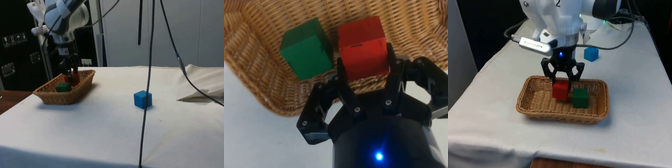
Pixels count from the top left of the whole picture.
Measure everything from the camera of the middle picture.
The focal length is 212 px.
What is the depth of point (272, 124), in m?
0.43
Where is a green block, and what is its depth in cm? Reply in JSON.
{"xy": [306, 49], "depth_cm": 24.8}
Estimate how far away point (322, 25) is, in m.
0.29
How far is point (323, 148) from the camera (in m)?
0.50
